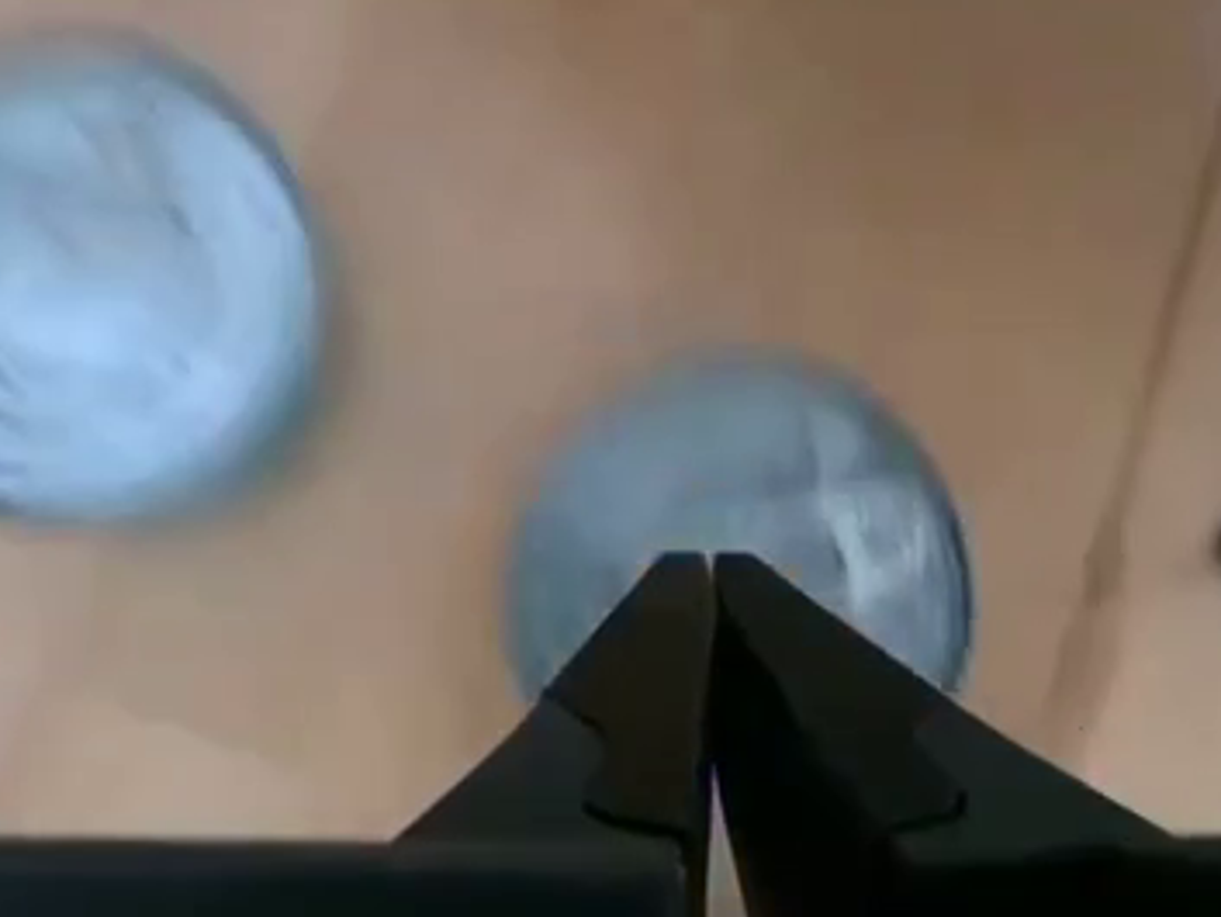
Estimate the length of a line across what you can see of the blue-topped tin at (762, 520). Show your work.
True span ≈ 9.1 cm
Opposite edges: (519, 523), (955, 519)
Apparent span = √((955 - 519)² + (523 - 519)²) = 436 px
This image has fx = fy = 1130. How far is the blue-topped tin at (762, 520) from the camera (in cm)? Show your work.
Depth = focal length · true span / apparent span = 1130 · 9.1 / 436 = 23.6 cm
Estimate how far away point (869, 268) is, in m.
0.242
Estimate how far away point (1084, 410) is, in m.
0.245
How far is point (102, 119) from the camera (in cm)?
20.1
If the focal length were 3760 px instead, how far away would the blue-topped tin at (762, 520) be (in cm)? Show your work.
Depth = focal length · true span / apparent span = 3760 · 9.1 / 436 = 78.5 cm
